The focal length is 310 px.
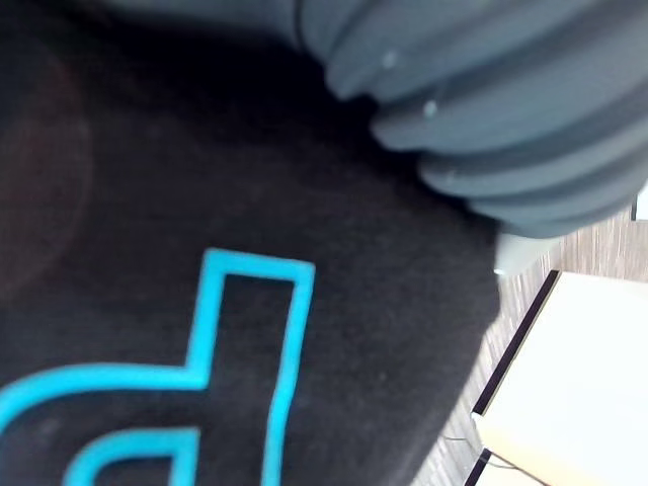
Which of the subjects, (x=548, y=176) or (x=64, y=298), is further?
(x=64, y=298)

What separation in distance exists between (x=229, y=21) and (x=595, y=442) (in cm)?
178.4

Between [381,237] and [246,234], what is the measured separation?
1.27 inches

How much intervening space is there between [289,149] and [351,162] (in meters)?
0.02

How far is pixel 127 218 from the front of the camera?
86 millimetres

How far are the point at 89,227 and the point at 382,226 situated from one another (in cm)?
7.8

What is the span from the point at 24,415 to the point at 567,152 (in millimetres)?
128

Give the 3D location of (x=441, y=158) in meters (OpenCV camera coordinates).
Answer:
(0.022, -0.019, 0.063)

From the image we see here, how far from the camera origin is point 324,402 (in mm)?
96

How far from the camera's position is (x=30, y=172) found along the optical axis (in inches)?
3.15

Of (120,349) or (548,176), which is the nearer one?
(548,176)

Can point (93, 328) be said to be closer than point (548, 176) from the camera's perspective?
No

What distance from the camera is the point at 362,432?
0.328ft

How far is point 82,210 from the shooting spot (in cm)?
8.3

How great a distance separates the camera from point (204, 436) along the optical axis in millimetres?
86

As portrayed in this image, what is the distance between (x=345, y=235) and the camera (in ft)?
0.25

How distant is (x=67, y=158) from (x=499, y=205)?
4.35 inches

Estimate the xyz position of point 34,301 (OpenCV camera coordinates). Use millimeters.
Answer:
(-75, 12, 78)

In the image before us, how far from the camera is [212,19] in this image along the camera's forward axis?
87 mm

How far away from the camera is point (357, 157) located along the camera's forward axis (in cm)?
7.7

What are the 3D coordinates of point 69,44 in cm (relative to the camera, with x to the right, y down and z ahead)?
(-7.4, -5.8, 8.5)
